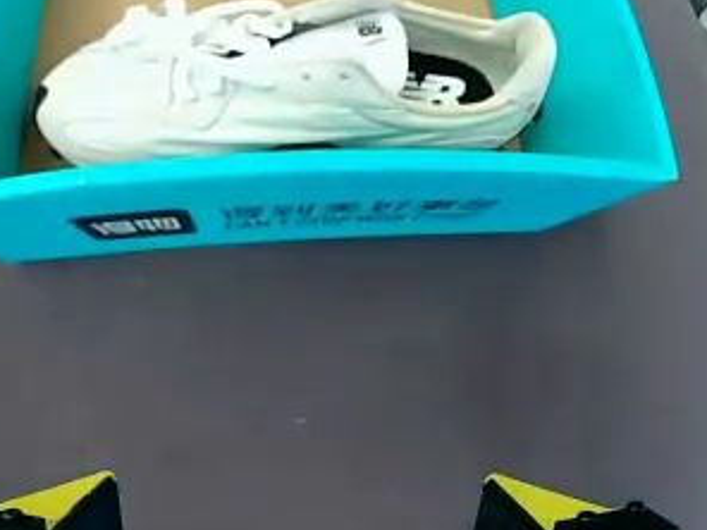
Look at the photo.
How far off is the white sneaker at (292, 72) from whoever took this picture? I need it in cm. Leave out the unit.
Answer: 21.4
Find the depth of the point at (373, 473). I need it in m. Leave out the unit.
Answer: 0.303
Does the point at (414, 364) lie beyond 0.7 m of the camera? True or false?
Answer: False
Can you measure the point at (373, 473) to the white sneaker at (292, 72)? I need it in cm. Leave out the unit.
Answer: 24.1
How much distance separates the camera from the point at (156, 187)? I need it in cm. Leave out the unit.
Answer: 17.6
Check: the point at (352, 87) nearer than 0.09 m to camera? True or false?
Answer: False
